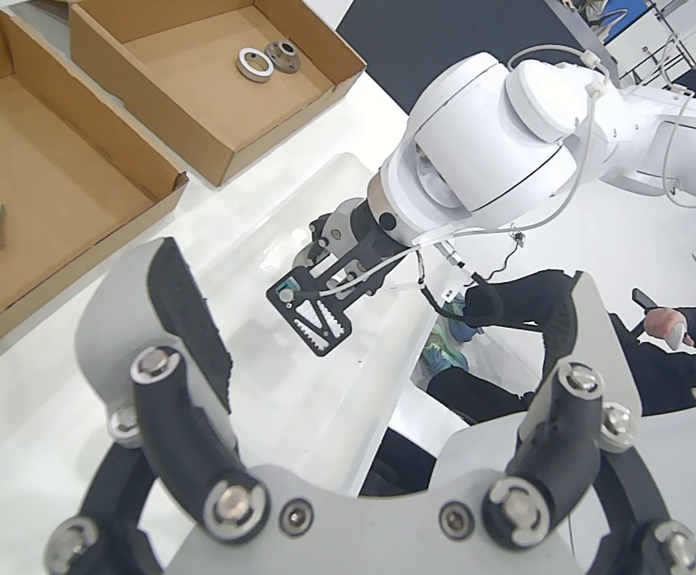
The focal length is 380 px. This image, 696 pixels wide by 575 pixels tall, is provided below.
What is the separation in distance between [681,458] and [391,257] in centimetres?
29.8

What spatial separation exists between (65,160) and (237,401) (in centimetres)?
28.0

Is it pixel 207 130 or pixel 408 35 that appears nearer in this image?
pixel 207 130

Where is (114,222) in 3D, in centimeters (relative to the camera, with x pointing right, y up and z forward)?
(-22.0, 6.1, 36.1)

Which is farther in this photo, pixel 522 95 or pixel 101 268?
pixel 101 268

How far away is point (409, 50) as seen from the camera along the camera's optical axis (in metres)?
1.069

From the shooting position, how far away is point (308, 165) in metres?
0.517

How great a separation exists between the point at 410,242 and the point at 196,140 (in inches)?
10.09

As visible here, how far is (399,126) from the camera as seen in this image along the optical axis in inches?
26.14

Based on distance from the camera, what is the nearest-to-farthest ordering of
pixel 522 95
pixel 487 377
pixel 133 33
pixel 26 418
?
1. pixel 522 95
2. pixel 26 418
3. pixel 133 33
4. pixel 487 377

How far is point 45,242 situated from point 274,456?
274 millimetres

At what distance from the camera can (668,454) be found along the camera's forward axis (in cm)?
30.4

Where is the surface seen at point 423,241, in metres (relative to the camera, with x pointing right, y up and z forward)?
(0.058, 0.035, 0.285)

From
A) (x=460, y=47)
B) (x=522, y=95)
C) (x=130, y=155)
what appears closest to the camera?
(x=522, y=95)

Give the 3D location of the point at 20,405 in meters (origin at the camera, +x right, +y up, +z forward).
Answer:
(-0.241, -0.087, 0.286)

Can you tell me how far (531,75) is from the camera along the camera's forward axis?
7.61 inches

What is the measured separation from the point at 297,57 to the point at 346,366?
47.2 cm

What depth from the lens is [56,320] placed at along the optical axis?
0.316 m

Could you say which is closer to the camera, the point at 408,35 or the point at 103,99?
the point at 103,99

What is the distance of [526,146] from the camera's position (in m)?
0.208

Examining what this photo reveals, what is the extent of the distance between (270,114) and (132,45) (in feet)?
0.582

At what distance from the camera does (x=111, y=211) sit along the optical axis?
362 millimetres

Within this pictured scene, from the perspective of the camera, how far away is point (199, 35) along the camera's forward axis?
1.621 feet
